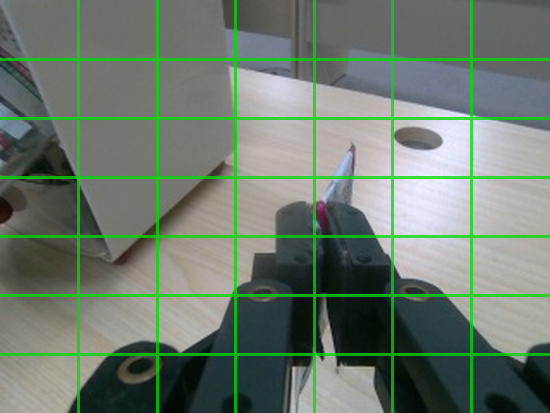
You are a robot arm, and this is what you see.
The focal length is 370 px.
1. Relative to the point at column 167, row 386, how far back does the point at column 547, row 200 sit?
25.2 cm
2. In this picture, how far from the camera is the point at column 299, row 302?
7.8 cm
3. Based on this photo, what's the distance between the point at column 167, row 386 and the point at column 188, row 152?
24.0 cm
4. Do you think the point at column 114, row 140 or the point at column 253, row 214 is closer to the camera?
the point at column 114, row 140
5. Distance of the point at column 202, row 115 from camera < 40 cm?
yes
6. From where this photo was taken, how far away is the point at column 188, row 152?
27.8 cm
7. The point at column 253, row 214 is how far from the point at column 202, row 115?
8.5 cm
